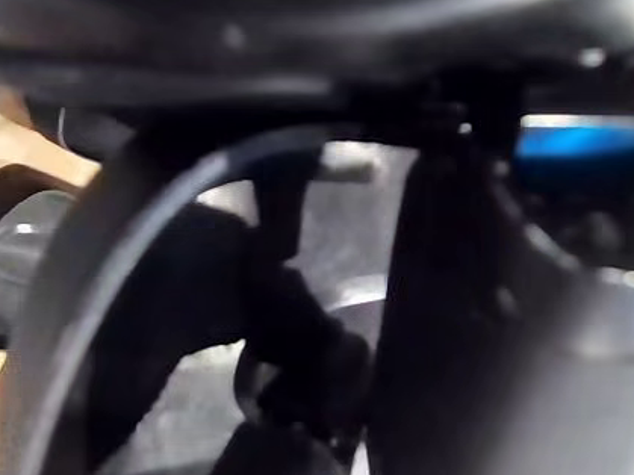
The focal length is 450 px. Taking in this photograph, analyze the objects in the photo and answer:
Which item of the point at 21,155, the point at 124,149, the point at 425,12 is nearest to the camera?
the point at 425,12

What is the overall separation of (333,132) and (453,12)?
0.02 meters

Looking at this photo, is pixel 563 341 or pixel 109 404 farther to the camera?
pixel 109 404

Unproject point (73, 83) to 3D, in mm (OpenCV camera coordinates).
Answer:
(-30, -19, 54)

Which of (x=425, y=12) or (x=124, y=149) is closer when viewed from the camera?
(x=425, y=12)

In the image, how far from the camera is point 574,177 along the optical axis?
5.1cm

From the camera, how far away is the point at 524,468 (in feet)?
0.18

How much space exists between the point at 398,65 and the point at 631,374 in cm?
4.0

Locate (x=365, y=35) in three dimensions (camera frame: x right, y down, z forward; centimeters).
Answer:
(0.5, -2.0, 4.6)

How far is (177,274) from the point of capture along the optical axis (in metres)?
0.07

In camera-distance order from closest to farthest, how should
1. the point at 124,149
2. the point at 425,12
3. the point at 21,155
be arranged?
the point at 425,12 → the point at 124,149 → the point at 21,155

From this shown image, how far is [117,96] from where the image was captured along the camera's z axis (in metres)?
0.06

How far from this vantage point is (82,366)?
67 mm

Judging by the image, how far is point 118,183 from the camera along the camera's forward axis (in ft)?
0.21

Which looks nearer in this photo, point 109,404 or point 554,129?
point 554,129

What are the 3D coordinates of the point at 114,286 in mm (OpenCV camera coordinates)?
(-28, 7, 61)

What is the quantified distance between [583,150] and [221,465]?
2.71 inches

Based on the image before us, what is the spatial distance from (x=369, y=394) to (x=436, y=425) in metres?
0.02

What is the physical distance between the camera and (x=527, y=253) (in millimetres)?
47

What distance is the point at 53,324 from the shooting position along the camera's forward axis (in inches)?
2.37

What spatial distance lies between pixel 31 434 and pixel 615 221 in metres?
0.08

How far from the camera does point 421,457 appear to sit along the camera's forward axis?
2.56 inches

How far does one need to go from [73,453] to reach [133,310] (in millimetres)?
27
